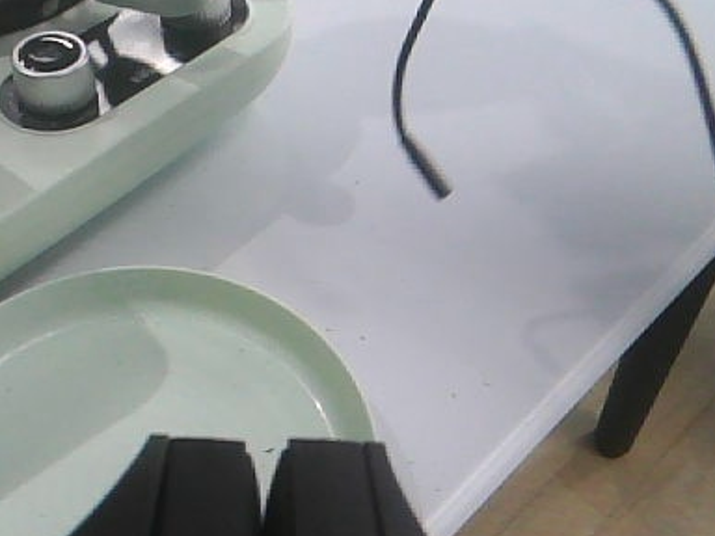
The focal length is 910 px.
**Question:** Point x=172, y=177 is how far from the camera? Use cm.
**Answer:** About 44.9 cm

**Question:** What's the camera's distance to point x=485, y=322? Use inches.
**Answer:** About 16.0 in

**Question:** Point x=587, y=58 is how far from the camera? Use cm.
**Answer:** About 53.5 cm

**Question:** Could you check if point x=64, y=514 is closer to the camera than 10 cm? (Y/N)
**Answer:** N

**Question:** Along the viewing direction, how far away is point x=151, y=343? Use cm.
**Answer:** About 37.7 cm

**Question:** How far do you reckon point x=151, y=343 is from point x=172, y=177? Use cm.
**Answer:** About 10.6 cm

